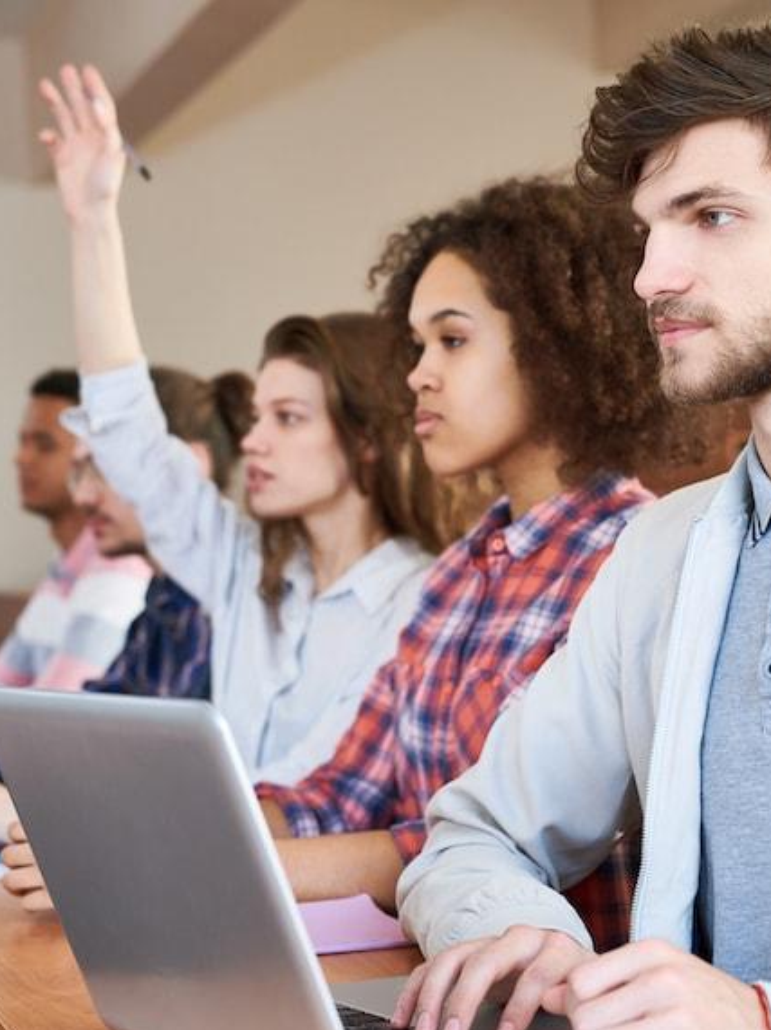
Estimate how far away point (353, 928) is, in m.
1.713
